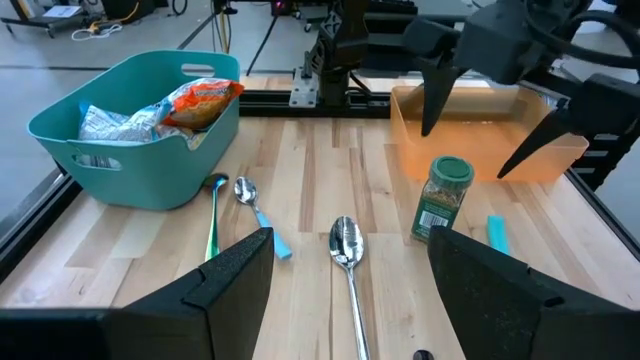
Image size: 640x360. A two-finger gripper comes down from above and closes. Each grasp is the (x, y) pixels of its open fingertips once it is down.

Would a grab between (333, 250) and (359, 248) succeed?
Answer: No

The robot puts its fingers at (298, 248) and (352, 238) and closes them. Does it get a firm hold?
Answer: No

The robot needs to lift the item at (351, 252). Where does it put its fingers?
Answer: [[321, 252], [371, 246]]

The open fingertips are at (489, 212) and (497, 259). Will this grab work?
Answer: Yes

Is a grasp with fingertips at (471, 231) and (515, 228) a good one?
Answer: Yes

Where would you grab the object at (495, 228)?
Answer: [[478, 232], [511, 237]]

